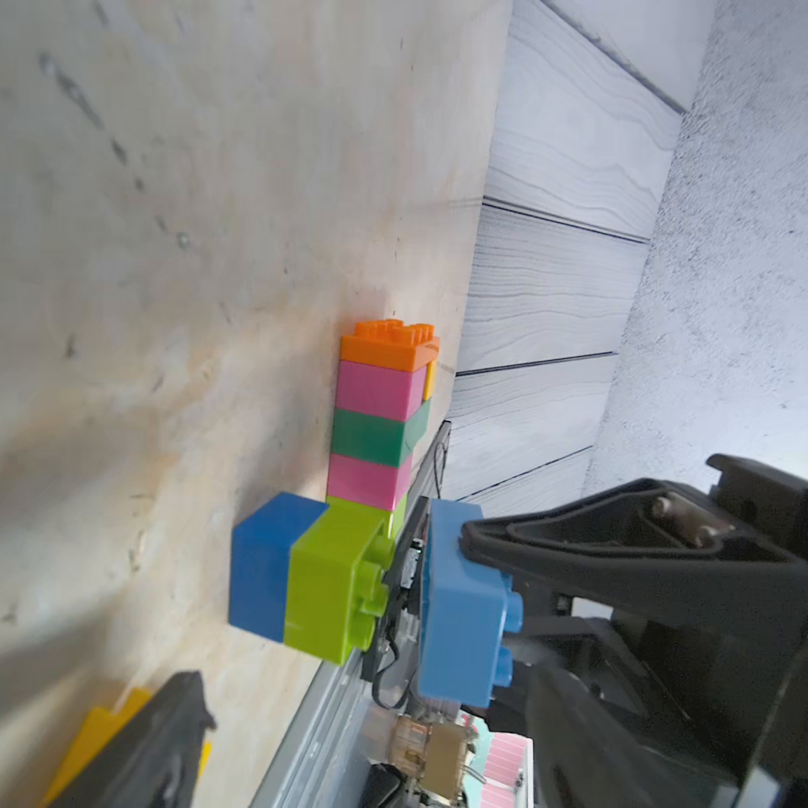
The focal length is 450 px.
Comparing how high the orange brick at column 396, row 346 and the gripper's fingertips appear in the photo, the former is higher.
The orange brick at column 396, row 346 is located 0.114 meters from the end effector's fingertips.
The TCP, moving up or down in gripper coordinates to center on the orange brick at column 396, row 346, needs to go 0.035 meters up.
